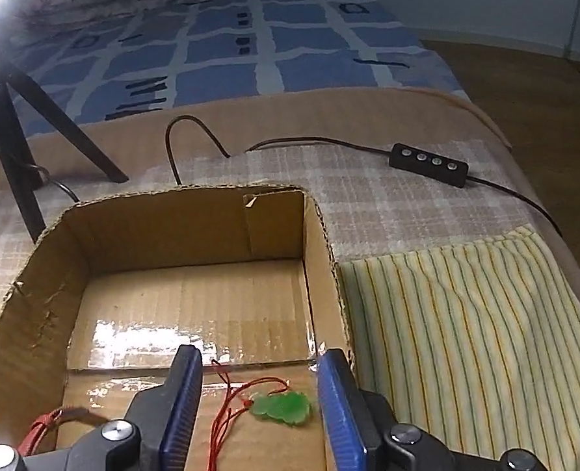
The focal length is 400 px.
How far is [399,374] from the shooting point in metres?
0.208

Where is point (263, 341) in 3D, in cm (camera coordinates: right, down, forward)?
(-1.5, 6.1, 22.5)

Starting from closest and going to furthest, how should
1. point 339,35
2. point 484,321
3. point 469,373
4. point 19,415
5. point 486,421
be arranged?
point 19,415 → point 486,421 → point 469,373 → point 484,321 → point 339,35

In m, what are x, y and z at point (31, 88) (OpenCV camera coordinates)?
(-0.200, -0.119, 0.252)

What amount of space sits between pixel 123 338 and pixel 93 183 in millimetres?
189

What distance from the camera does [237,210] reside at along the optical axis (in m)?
0.238

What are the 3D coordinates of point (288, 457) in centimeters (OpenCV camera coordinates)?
(0.1, 11.2, 18.0)

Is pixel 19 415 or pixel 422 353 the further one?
pixel 422 353

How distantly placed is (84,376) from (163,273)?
0.088 metres

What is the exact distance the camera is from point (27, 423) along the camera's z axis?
6.47 inches

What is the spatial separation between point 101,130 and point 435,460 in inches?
17.85

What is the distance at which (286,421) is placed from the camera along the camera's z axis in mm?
191

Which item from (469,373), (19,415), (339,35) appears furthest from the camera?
(339,35)

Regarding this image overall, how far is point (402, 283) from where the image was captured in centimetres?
24.9

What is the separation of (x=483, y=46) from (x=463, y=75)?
0.389 m

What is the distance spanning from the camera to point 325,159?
0.347 metres

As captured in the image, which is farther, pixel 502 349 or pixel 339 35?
pixel 339 35

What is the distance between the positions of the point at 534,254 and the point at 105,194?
0.361m

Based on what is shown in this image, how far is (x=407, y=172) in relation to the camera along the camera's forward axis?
1.090ft

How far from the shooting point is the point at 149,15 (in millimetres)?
793

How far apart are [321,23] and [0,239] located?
25.02 inches

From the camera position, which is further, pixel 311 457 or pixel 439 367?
pixel 439 367

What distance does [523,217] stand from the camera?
0.940 feet
